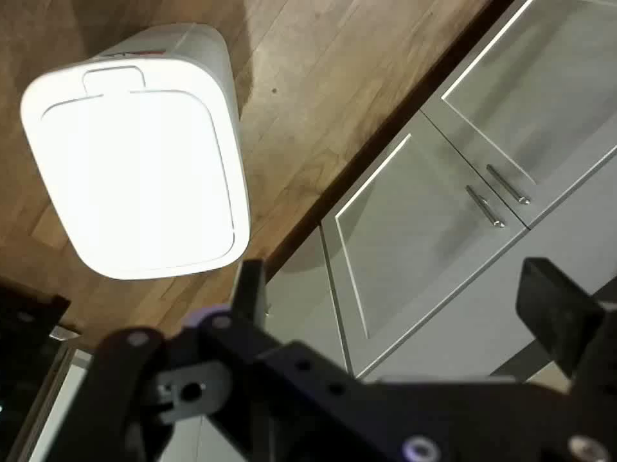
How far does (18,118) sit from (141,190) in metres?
0.744

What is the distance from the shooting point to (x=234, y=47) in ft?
4.025

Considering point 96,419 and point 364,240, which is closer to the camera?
point 96,419

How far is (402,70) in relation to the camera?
1.292 m

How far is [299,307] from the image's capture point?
4.039ft

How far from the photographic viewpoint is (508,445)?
8.0 centimetres

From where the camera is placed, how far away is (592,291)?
1.855 ft

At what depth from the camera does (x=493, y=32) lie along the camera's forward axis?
1128 millimetres

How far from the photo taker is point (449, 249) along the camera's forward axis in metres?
0.827

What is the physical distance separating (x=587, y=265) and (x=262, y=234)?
105.8 cm

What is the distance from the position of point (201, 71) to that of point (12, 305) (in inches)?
49.50

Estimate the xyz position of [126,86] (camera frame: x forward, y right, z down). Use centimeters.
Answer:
(69.3, -26.7, -21.3)

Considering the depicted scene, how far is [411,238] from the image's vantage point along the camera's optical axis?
94.6cm

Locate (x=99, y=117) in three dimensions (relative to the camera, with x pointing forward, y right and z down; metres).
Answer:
(0.712, -0.314, -0.172)

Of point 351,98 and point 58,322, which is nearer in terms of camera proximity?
point 351,98

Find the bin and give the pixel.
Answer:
(208,49)

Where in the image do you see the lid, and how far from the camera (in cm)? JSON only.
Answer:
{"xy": [137, 182], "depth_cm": 77.7}

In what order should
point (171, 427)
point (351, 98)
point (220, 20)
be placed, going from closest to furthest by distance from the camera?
point (171, 427) < point (220, 20) < point (351, 98)

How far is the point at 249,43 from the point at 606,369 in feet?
4.145

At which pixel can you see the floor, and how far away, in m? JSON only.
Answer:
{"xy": [312, 128], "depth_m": 1.357}
